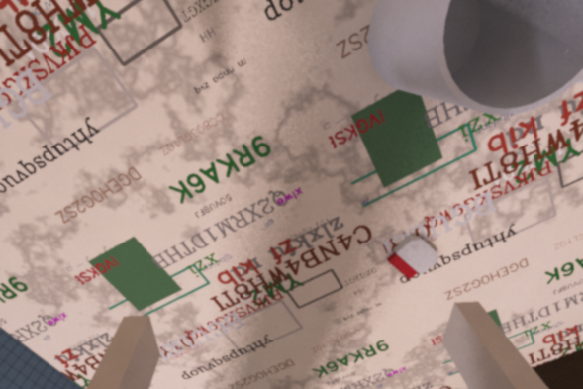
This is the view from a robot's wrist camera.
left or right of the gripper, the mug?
Right.
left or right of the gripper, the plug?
Right.
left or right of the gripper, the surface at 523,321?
Right.
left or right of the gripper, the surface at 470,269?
Right.
